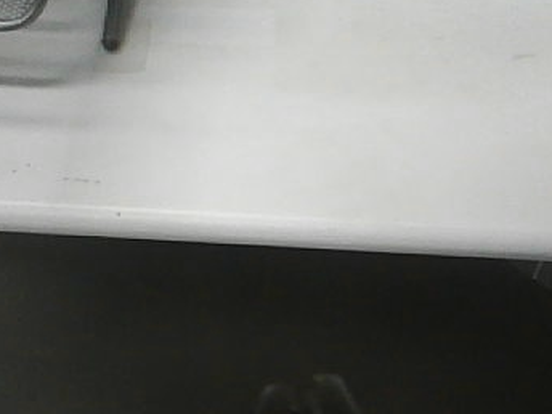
- the point at (76, 275) camera depth (centimeters): 122.5
- closer to viewer the point at (286, 337) vs the point at (201, 166): point at (201, 166)
- farther one between the point at (260, 379) and the point at (20, 125): point at (260, 379)
- estimated depth of the point at (166, 93) (centimeters): 46.3
- lens-to-point at (490, 55) distance (centimeters): 47.3
- the point at (286, 337) to the point at (260, 379) dist (centimeters): 7.2
